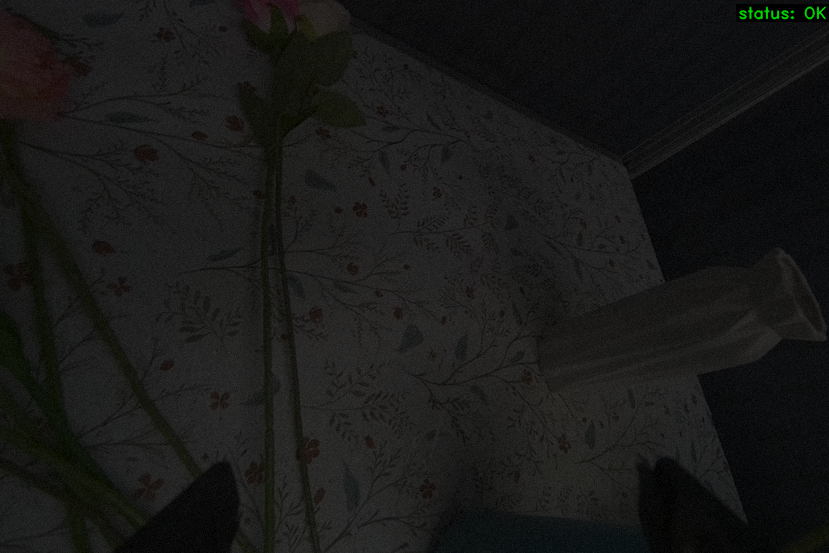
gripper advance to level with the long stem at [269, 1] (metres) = 0.351
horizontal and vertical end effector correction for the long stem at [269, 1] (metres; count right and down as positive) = (-0.144, -0.104)
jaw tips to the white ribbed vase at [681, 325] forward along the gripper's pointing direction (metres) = 0.225
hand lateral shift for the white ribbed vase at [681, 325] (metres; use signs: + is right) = +0.210
